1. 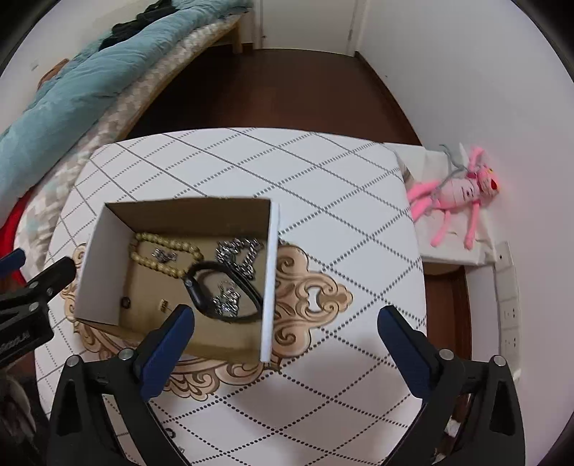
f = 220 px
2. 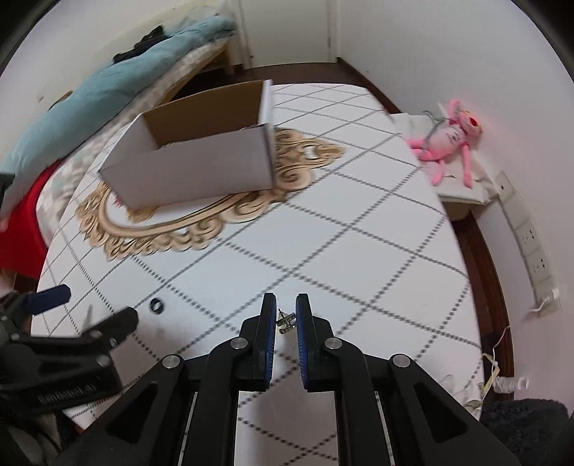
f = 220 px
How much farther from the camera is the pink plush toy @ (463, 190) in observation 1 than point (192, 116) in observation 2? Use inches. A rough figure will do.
10
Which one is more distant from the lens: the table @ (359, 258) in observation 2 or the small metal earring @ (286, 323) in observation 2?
table
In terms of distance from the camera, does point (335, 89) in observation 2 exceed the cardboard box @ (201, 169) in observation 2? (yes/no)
yes
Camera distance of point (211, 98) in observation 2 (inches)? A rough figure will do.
8
